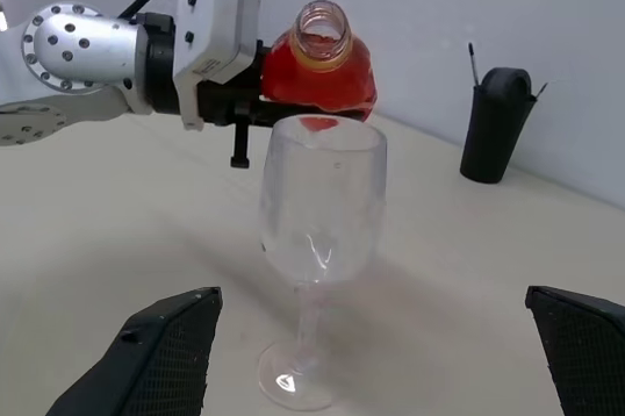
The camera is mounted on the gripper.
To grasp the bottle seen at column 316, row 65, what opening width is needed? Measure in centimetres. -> 5.5
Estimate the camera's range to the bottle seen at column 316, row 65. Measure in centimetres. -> 24.8
